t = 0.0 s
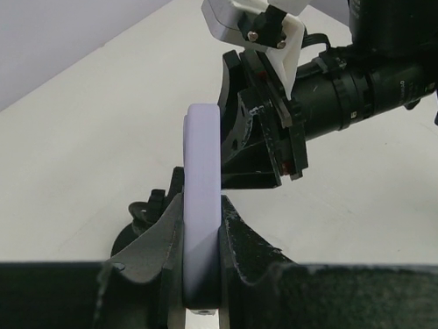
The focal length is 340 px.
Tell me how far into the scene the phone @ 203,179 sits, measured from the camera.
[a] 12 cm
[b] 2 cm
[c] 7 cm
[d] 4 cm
a

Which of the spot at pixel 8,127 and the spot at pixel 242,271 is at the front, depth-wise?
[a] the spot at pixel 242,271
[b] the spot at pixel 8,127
a

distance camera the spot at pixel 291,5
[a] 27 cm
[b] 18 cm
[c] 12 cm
b

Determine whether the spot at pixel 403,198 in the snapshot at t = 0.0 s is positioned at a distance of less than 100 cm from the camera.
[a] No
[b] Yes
b

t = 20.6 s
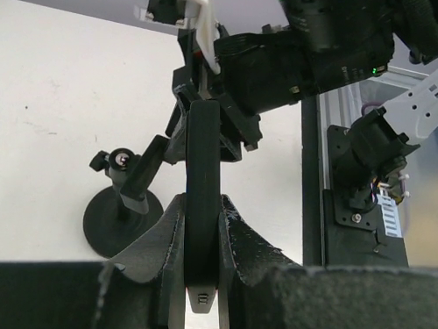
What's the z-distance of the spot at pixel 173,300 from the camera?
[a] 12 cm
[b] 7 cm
b

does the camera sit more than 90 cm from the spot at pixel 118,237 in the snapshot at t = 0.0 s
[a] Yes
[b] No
b

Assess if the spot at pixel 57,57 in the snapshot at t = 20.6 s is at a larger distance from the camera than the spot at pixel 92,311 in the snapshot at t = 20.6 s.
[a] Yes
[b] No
a

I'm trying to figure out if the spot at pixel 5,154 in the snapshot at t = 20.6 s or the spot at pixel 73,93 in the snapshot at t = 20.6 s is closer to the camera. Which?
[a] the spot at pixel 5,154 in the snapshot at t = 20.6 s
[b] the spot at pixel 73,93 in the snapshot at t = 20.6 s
a

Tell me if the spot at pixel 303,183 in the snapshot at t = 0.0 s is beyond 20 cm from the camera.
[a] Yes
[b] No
a

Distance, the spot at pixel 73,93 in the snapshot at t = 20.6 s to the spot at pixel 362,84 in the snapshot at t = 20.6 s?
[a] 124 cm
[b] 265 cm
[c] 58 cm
c

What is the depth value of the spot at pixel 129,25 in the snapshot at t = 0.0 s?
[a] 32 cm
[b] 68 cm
b

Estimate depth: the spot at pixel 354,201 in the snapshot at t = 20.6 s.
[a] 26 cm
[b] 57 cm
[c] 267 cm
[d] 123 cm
b

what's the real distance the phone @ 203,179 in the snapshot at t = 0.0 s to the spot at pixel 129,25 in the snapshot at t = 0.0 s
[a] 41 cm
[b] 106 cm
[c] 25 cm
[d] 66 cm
d

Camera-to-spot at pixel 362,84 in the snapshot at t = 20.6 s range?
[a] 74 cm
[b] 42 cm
a

